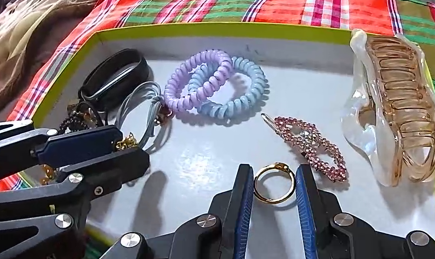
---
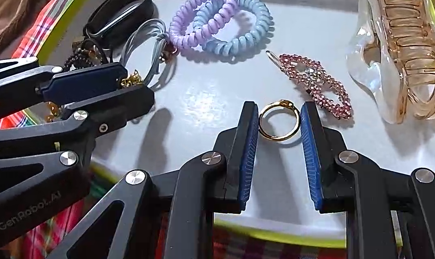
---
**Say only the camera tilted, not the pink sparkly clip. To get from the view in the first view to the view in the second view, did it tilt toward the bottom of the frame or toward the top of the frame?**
toward the bottom of the frame

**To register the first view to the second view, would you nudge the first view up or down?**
up

